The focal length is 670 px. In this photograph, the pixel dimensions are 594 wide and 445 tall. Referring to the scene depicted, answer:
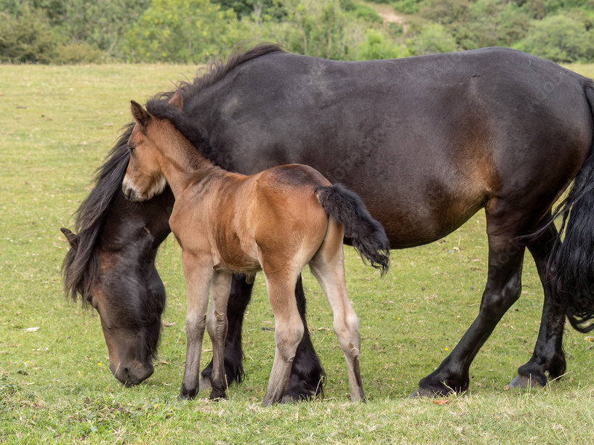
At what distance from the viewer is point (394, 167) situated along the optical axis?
15.5 feet

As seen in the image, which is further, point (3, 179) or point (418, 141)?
point (3, 179)

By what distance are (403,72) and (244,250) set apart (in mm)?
1792

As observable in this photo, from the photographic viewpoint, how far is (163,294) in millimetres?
5265

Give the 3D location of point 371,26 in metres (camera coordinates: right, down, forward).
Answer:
(5.29, -13.87, 47.48)

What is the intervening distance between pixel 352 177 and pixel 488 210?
1.04 metres

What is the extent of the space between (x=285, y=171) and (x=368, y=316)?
11.4 feet

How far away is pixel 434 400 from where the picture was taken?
14.5ft

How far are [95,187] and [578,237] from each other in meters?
3.60

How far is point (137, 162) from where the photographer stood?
4.70 m

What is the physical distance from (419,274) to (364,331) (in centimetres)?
197

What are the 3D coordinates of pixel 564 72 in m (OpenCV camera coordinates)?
(1.96, -1.11, 4.99)

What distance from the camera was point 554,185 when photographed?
16.0 feet

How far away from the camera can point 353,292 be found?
7.85 meters

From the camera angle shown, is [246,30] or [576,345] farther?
[246,30]

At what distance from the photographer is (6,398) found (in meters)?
3.95

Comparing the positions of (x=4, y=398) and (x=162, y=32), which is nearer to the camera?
(x=4, y=398)

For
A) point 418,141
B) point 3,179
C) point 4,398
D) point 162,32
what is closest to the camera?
point 4,398

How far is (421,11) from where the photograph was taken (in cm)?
5022

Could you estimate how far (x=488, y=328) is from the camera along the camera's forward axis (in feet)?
16.6

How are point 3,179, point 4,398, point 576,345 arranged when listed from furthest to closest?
point 3,179 → point 576,345 → point 4,398

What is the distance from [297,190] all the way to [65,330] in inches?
144

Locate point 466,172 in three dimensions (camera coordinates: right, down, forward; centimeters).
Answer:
(119, -35, 476)
